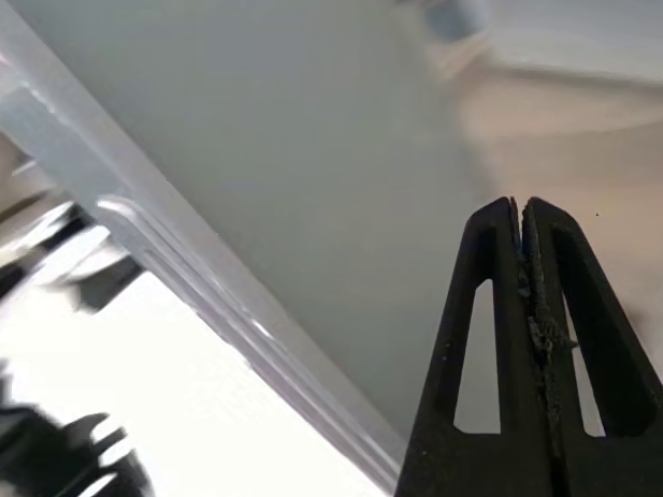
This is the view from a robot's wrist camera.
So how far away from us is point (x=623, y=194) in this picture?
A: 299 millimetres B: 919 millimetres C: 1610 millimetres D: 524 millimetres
D

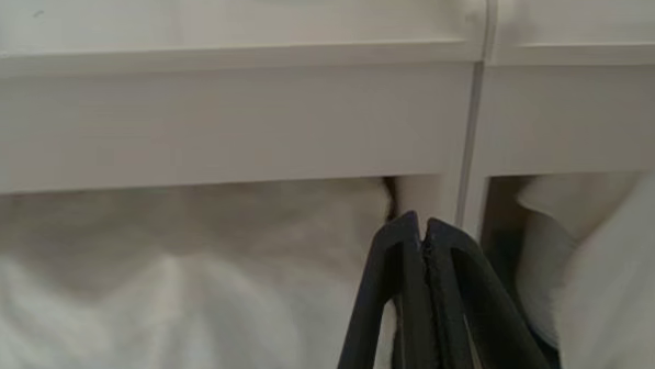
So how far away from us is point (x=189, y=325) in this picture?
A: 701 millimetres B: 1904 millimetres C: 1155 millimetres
A

